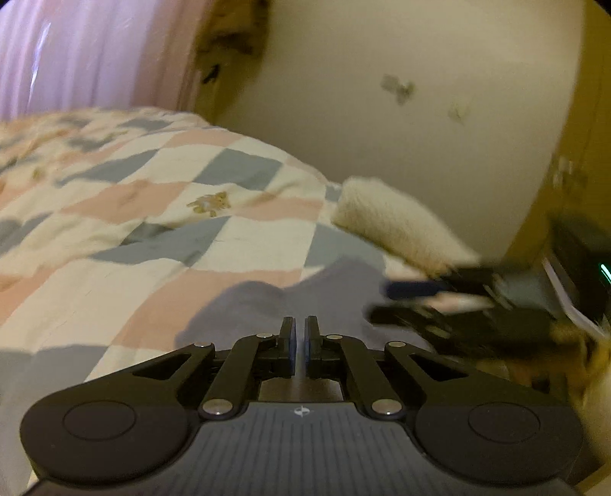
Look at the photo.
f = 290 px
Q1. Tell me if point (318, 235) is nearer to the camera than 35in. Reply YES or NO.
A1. YES

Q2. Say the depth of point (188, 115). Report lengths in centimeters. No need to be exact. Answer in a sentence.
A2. Point (188, 115) is at a depth of 95cm.

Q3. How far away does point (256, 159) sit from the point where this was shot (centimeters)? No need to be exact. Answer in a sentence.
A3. Looking through the camera, point (256, 159) is about 58cm away.

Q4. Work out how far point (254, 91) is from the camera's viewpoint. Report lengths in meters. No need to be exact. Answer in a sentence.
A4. From the viewpoint of this photo, point (254, 91) is 1.76m away.

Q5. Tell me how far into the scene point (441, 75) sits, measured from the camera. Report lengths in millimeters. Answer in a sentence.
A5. Looking through the camera, point (441, 75) is about 1117mm away.

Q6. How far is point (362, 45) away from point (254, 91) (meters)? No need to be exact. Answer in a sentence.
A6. A straight line from point (362, 45) to point (254, 91) would be 0.85m long.

